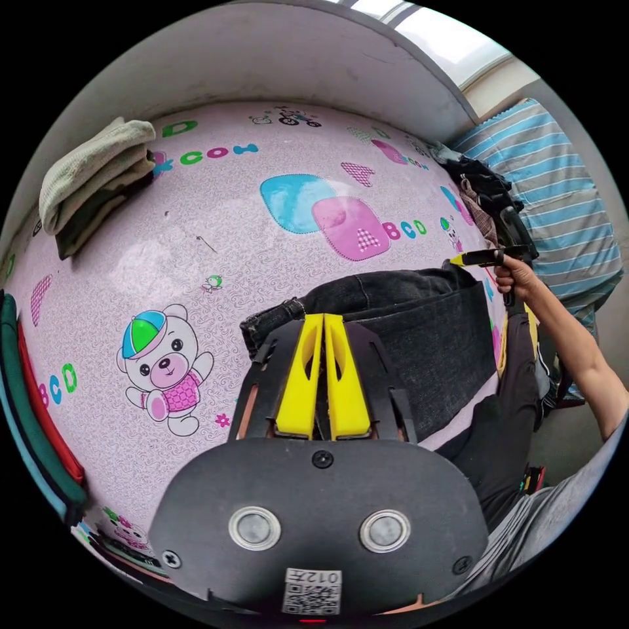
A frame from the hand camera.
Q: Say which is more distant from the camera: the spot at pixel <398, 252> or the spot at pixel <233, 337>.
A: the spot at pixel <398, 252>
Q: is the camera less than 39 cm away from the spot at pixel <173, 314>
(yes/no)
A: yes
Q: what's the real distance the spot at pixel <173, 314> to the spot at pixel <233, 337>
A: 9.2 cm
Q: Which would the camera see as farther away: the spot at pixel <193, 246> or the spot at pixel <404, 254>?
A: the spot at pixel <404, 254>
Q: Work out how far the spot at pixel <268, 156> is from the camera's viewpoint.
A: 30.9 cm
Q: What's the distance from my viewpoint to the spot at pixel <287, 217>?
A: 29.3 cm
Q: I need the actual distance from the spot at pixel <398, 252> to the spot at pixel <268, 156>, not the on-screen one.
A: 36.8 cm
